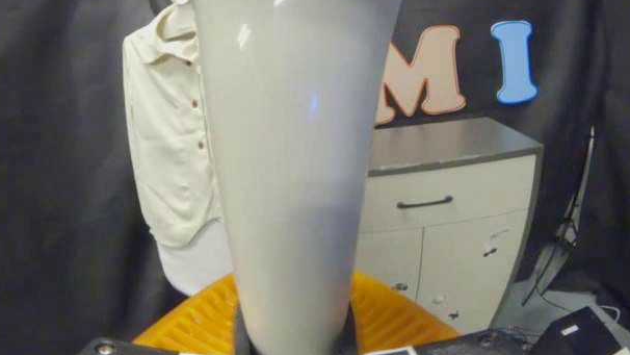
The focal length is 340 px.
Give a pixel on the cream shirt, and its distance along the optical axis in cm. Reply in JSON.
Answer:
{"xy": [164, 136], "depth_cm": 71.5}

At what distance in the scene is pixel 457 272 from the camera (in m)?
0.74

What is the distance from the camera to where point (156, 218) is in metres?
0.78

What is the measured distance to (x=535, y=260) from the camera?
1189 millimetres

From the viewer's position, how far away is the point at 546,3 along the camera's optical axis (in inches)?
30.96

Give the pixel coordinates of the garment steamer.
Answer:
[302, 84]

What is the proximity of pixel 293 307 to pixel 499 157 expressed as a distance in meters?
0.64

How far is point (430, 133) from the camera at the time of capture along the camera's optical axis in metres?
0.80

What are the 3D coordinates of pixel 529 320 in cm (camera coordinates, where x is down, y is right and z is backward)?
(70.1, 86.0, -106.1)

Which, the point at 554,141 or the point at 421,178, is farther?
the point at 554,141

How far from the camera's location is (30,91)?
629mm

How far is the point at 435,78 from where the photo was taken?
0.93 meters

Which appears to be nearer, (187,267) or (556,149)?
(187,267)

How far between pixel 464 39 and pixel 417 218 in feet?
2.09

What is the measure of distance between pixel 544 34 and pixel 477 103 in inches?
14.67

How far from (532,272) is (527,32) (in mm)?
1101

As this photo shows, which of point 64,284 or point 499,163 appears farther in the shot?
point 64,284

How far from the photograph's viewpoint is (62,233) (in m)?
0.73

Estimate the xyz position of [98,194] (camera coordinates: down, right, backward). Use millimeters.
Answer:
(77, -610, -830)
